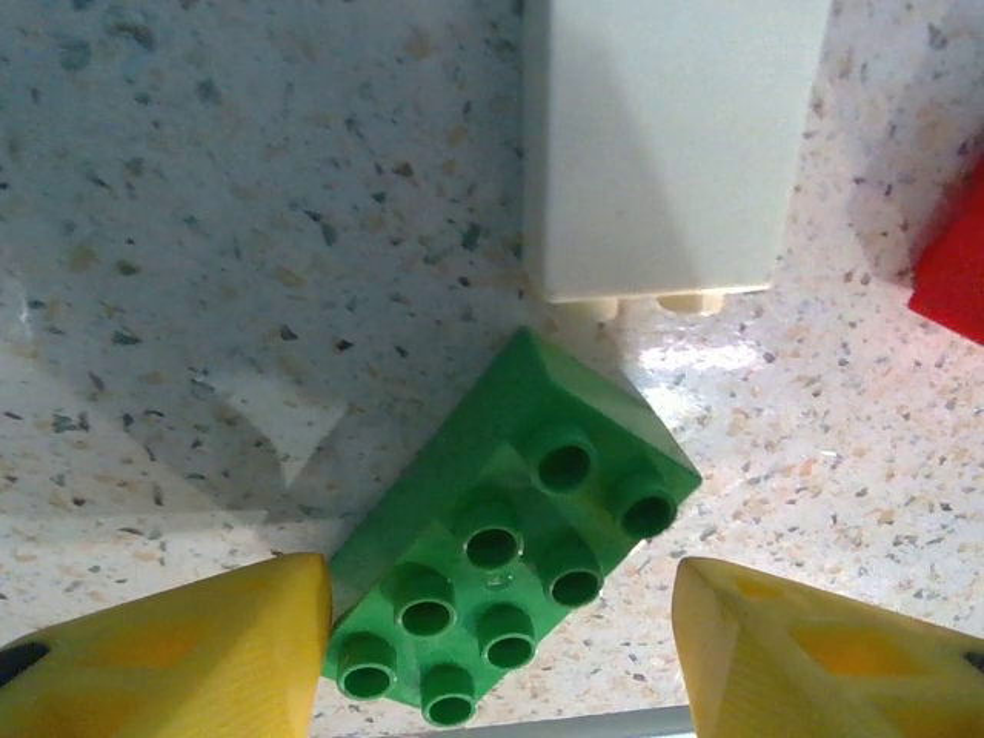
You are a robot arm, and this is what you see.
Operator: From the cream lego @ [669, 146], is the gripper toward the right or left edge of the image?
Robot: left
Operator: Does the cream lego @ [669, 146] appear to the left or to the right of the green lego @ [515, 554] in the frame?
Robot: right
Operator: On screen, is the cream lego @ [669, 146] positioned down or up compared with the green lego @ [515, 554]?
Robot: up
